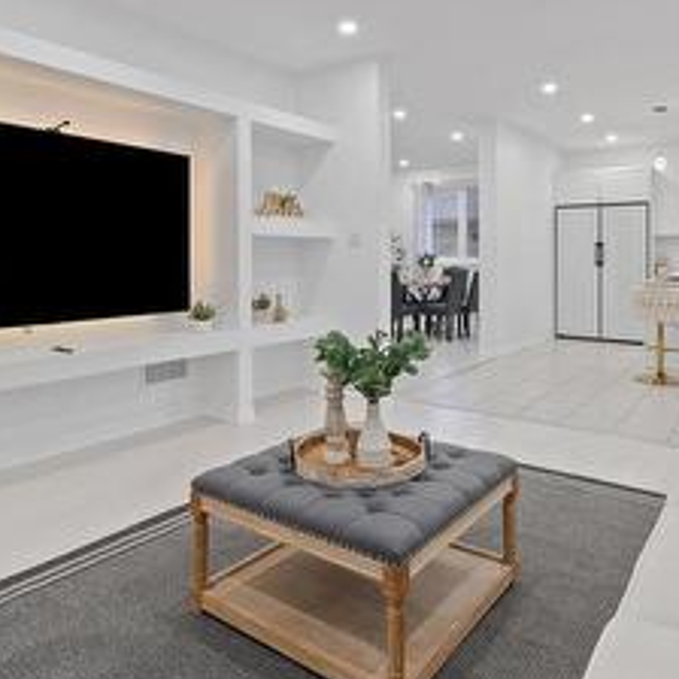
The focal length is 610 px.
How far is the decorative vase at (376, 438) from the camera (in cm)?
200.6
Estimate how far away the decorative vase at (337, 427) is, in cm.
208.8
